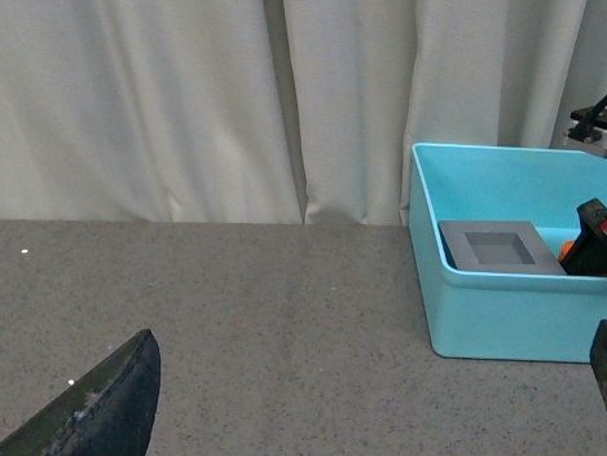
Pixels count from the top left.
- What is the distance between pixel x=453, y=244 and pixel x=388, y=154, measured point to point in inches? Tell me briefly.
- The direct distance between pixel x=453, y=244 and pixel x=388, y=154 works out to 7.1 inches.
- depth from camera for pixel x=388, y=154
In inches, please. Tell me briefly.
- In this image, the depth of pixel x=388, y=154 is roughly 23.8 inches.
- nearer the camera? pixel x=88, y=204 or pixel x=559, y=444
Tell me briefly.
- Comparing pixel x=88, y=204 with pixel x=559, y=444, the nearer to the camera is pixel x=559, y=444.
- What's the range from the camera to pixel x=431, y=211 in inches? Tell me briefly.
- Seen from the camera, pixel x=431, y=211 lies at a depth of 18.2 inches.
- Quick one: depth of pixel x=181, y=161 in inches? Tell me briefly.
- The z-distance from the camera to pixel x=181, y=161 is 23.8 inches.
